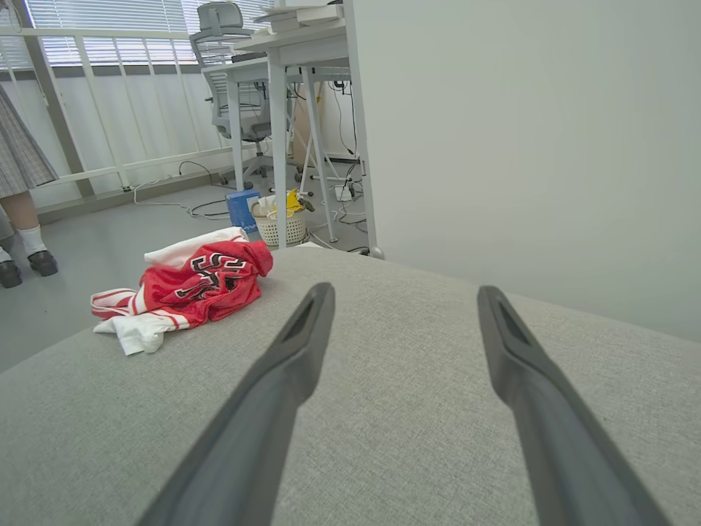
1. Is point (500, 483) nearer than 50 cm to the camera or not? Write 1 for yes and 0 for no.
1
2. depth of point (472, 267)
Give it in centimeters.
It's roughly 70.3 cm from the lens.
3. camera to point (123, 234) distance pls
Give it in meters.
Around 2.116 m.
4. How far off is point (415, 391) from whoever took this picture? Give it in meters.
It's roughly 0.284 m from the lens.
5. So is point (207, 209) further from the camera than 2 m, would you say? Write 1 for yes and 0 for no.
1
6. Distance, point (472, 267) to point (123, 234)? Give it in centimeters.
The distance is about 206.9 cm.
